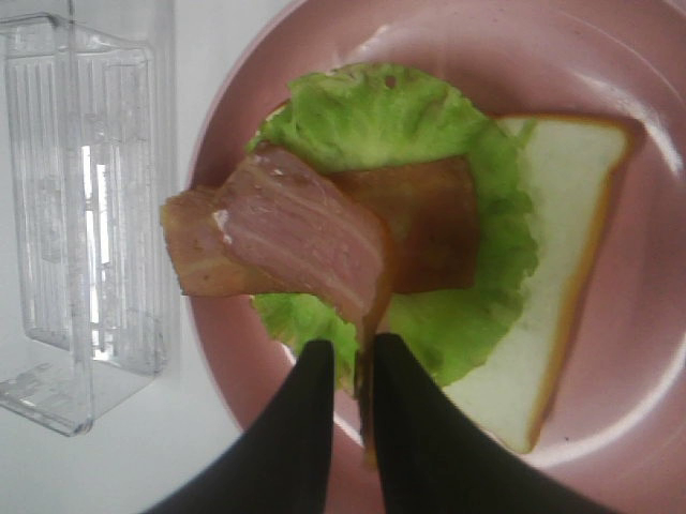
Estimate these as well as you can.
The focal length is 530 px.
Q: In the eye-in-hand camera, how far vertically is the plate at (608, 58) from the gripper's approach line?
A: 65 mm up
Q: Compared with the jaws, is the plate on the left or the right?
A: right
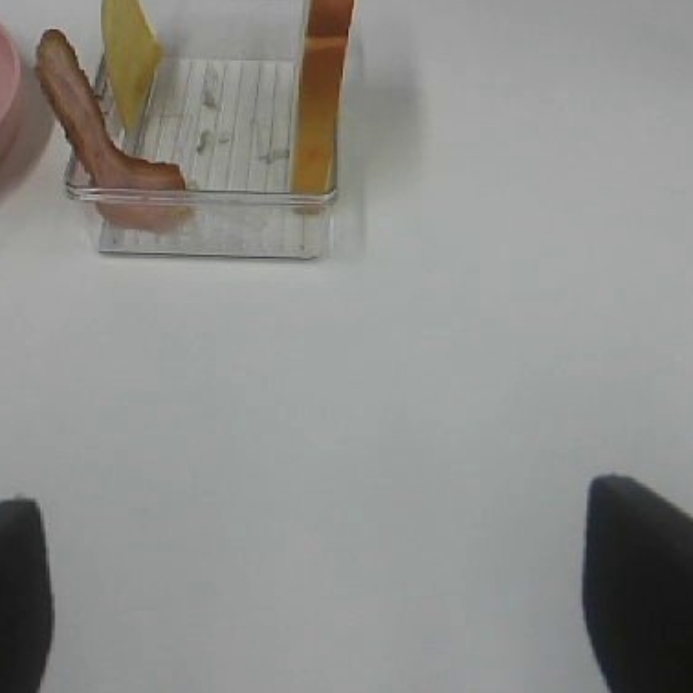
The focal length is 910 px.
Q: In the eye-in-hand camera, how far vertically is the pink-brown bacon slice from the gripper's approach line?
A: 17 mm up
Q: Compared with the jaws, is the pink-brown bacon slice on the left or the right?
A: left
